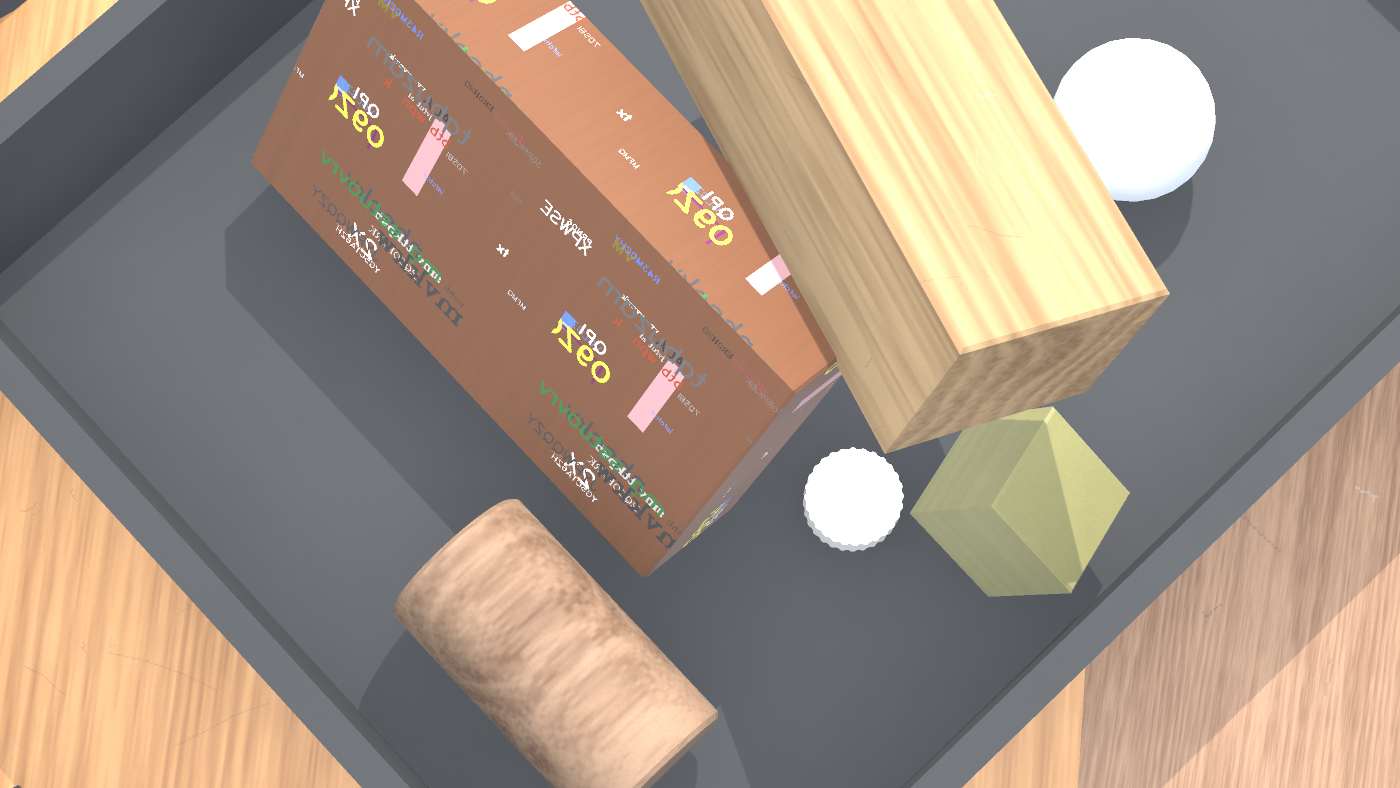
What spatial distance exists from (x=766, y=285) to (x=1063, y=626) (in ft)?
0.478

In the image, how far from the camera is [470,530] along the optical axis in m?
0.681

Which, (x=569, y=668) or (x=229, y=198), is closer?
(x=569, y=668)

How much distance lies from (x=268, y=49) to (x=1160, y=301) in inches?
11.04

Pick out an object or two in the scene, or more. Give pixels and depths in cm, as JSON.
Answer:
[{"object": "ball", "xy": [1139, 116], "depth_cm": 70.3}, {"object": "cap", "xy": [853, 499], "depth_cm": 71.5}]

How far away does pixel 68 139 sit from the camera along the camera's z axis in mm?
703

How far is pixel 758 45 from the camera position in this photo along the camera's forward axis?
640 mm

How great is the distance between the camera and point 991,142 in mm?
632

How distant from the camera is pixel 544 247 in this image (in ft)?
2.177

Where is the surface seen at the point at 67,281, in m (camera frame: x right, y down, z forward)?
(-0.182, -0.032, 0.740)

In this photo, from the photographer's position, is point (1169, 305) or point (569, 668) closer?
point (569, 668)

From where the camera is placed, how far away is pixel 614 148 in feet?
2.137

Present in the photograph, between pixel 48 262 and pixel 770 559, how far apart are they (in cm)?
22.4

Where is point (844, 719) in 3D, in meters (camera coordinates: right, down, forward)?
(0.040, 0.091, 0.716)

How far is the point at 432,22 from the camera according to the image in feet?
2.134

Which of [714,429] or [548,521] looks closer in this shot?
[714,429]

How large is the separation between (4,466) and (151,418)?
0.145 feet

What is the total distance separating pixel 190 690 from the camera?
72.0 centimetres
